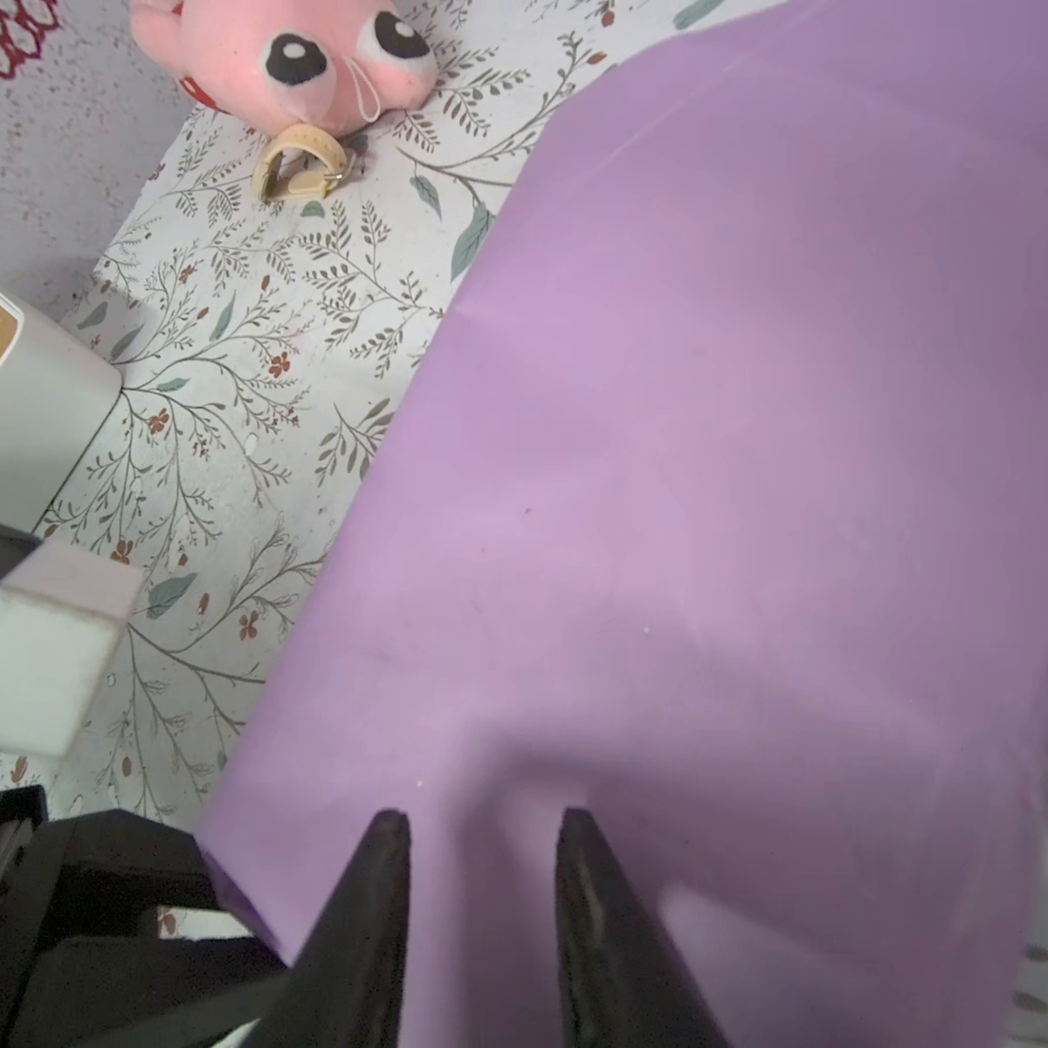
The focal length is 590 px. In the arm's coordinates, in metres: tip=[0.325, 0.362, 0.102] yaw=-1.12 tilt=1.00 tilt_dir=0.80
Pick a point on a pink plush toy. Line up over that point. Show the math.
Pink plush toy: pixel (322, 63)
Where the gripper would land: (496, 842)
Gap right in the image ≈ -0.092 m
Gap up in the image ≈ 0.306 m
Image right, in the arm's axes = (cos(yaw), sin(yaw)) = (cos(-1.12), sin(-1.12)) = (0.436, -0.900)
Image up, in the arm's axes = (-sin(yaw), cos(yaw)) = (0.900, 0.436)
Move = gap right × image right + gap up × image up = -0.092 × (0.436, -0.900) + 0.306 × (0.900, 0.436) = (0.235, 0.216) m
Target = tip + move = (0.325, 0.362) + (0.235, 0.216) = (0.560, 0.578) m
Length of the move = √(0.235² + 0.216²) = 0.319 m
Lined up already (within 0.02 m)? 0.319 ≥ 0.02, so no
